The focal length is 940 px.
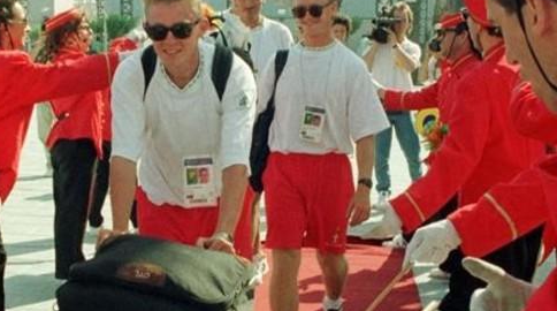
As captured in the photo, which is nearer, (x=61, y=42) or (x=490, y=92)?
(x=490, y=92)

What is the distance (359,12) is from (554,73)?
58.5 m

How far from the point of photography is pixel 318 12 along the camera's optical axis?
5171 millimetres

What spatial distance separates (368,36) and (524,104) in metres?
6.58

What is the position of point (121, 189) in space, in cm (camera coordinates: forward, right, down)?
(397, -67, 14)

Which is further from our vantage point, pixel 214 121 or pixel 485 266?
pixel 214 121

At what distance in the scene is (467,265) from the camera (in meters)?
2.14

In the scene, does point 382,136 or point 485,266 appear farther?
point 382,136

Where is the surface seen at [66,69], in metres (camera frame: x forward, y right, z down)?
(4.74, -1.07, -0.43)

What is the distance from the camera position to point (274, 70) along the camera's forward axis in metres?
5.27

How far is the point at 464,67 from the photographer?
17.6 ft

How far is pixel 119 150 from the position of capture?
395cm

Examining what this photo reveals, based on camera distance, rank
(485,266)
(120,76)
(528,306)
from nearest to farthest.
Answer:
(528,306) < (485,266) < (120,76)

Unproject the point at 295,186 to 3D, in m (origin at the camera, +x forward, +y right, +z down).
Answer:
(5.10, 0.09, 0.17)

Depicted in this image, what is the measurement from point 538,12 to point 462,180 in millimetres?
2807

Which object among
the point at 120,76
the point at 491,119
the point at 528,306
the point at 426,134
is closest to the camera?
the point at 528,306

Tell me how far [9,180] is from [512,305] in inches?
144

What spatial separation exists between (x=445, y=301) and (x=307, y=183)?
4.66 ft

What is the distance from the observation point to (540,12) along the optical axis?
165 cm

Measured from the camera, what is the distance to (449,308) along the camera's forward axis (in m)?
5.92

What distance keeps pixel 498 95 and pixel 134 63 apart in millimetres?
1751

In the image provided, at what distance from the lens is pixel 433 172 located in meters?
4.29

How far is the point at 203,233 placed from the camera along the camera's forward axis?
164 inches
